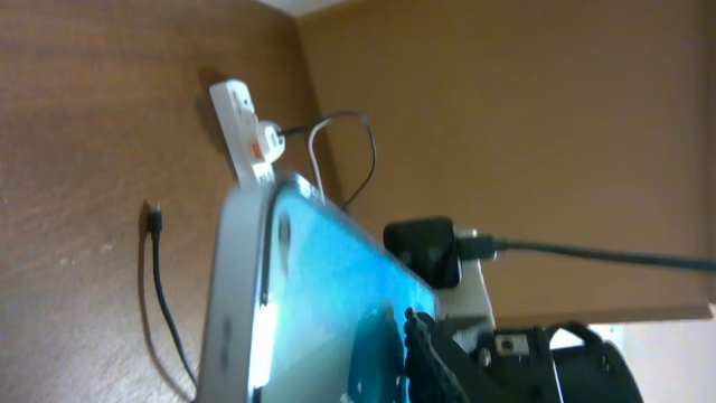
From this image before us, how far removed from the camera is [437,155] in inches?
31.75

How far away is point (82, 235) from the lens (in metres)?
0.252

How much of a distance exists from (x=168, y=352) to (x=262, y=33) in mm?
499

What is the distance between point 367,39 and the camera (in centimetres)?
76.4

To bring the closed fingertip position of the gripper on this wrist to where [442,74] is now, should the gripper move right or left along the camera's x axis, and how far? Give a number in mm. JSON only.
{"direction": "right", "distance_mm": 174}

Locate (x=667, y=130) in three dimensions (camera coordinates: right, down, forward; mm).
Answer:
(609, -141, 710)

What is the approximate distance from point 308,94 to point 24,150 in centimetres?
58.2

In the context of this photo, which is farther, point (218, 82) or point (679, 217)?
point (679, 217)

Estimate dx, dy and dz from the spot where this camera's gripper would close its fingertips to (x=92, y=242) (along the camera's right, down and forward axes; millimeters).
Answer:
(-191, -5, 163)

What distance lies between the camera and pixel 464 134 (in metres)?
0.783

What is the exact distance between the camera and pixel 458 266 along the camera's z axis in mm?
212

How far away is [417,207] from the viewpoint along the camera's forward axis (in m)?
0.851

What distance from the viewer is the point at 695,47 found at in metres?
0.662

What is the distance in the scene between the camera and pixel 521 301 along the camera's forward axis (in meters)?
0.884

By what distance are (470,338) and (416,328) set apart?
0.094m

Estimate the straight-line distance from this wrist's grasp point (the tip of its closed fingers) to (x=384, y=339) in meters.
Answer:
0.014

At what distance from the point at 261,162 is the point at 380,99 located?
43.4 cm

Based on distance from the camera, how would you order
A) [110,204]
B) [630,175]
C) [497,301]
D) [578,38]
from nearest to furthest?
[110,204] → [578,38] → [630,175] → [497,301]

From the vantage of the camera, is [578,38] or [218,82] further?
[578,38]

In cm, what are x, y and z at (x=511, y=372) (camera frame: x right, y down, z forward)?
(7.8, 8.7, 18.5)

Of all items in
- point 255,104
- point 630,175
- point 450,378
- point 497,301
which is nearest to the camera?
point 450,378

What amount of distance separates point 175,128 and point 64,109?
0.109 meters

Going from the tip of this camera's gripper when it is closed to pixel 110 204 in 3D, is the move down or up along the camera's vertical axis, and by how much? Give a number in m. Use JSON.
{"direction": "up", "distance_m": 0.032}

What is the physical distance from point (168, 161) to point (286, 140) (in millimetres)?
288

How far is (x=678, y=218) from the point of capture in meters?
0.757

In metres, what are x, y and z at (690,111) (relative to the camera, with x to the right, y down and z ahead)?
(0.639, -0.175, 0.693)

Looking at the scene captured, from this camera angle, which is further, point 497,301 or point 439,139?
point 497,301
